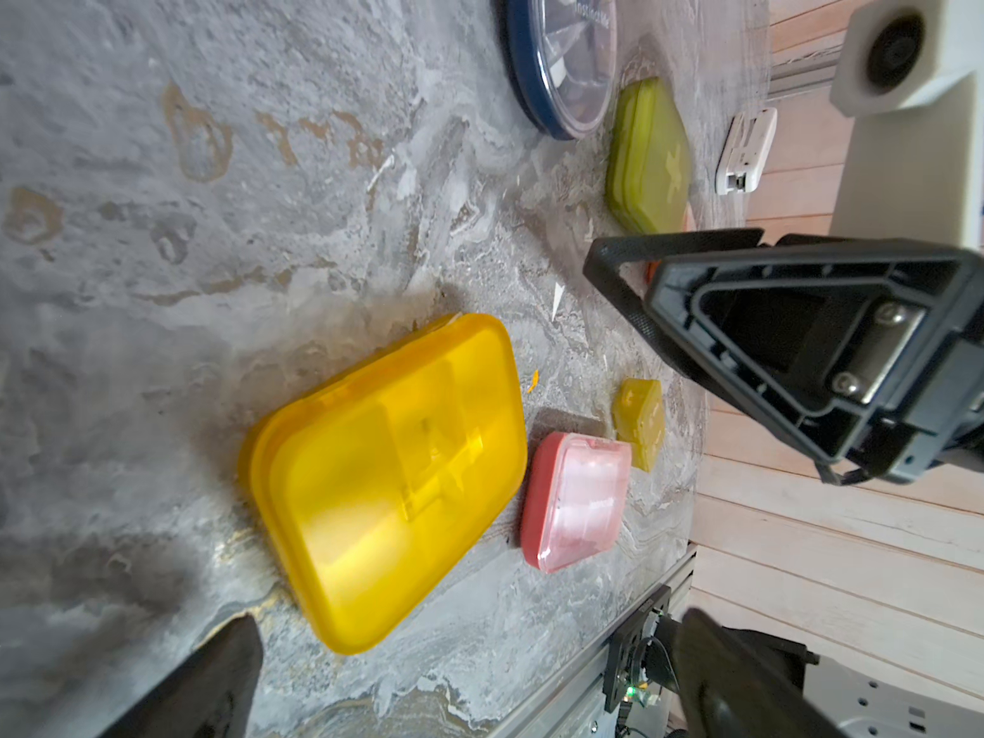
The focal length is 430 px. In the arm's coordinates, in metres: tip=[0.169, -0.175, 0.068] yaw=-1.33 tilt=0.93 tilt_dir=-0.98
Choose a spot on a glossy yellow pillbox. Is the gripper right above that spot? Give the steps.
Glossy yellow pillbox: at (388, 480)
Where the gripper would land: (366, 569)
Error right in the image ~ 0.009 m
Error up in the image ~ 0.023 m
Image right, in the arm's axes = (cos(yaw), sin(yaw)) = (cos(-1.33), sin(-1.33)) = (0.238, -0.971)
Image up, in the arm's axes = (-sin(yaw), cos(yaw)) = (0.971, 0.238)
Move = error right * image right + error up * image up = 0.009 * (0.238, -0.971) + 0.023 * (0.971, 0.238) = (0.024, -0.003) m
Target = tip + move = (0.169, -0.175) + (0.024, -0.003) = (0.193, -0.178) m
Length of the move = sqrt(0.024**2 + (-0.003)**2) = 0.024 m
Lined up (within 0.02 m)? 0.024 >= 0.02, so no
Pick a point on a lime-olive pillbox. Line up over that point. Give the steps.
Lime-olive pillbox: at (649, 159)
Where the gripper would land: (366, 569)
Error right in the image ~ 0.203 m
Error up in the image ~ 0.142 m
Image right, in the arm's axes = (cos(yaw), sin(yaw)) = (cos(-1.33), sin(-1.33)) = (0.238, -0.971)
Image up, in the arm's axes = (-sin(yaw), cos(yaw)) = (0.971, 0.238)
Move = error right * image right + error up * image up = 0.203 * (0.238, -0.971) + 0.142 * (0.971, 0.238) = (0.186, -0.163) m
Target = tip + move = (0.169, -0.175) + (0.186, -0.163) = (0.355, -0.338) m
Length of the move = sqrt(0.186**2 + (-0.163)**2) = 0.247 m
Lined up to begin with (within 0.02 m)? 0.247 >= 0.02, so no
